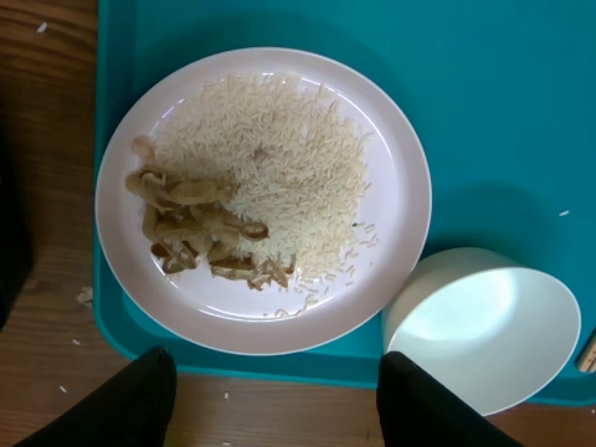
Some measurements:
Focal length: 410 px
Question: The teal tray at column 529, row 85 is where the white plate at column 220, row 314 has to end up. Which way does it move, left or right?
Answer: right

Question: Across the image, toward the teal tray at column 529, row 85, which way does the rice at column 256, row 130 need to go? Left or right?
Answer: right

Question: In image coordinates, must the teal tray at column 529, row 85 move up or down to reach the white plate at column 220, row 314?
Answer: down

Question: In the image, should the bowl at column 482, row 317 move up or down to reach the teal tray at column 529, row 85?
Answer: up

Question: Which vertical direction in the frame gets the bowl at column 482, row 317 over to the rice?
Answer: up

Question: Quick one: the white plate at column 220, row 314 narrower than 300mm? (Y/N)
Answer: Y

Question: In terms of the image's left and right, which way does the rice go to reach the bowl at column 482, row 317?
Answer: right

